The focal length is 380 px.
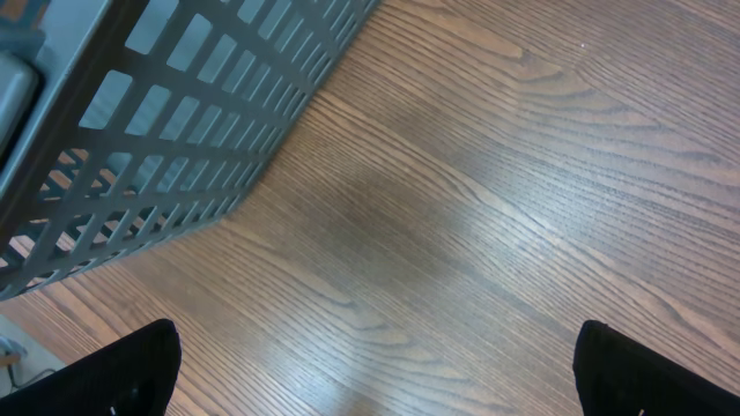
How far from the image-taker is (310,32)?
0.870 ft

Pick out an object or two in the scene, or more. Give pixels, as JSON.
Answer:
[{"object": "grey slatted basket", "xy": [175, 116]}]

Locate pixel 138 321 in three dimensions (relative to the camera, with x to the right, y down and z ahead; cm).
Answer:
(-25.9, 12.5, 41.4)

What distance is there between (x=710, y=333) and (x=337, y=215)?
0.344 metres

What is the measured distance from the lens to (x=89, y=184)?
6.55 inches

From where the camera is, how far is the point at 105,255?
21.5cm

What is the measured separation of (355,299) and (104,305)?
29.1 cm

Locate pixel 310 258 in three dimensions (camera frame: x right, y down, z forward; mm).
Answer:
(-61, 49, 378)

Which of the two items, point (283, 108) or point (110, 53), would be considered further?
point (283, 108)

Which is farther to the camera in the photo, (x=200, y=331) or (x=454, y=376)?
(x=200, y=331)

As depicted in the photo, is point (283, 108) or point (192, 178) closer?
point (192, 178)

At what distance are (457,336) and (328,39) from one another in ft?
0.947

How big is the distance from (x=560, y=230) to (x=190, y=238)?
369mm

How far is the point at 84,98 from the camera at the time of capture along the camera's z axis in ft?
0.442

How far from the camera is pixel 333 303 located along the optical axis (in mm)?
376

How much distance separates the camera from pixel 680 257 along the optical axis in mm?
321

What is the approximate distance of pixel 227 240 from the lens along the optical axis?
39.2 cm

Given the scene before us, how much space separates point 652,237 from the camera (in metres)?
0.324
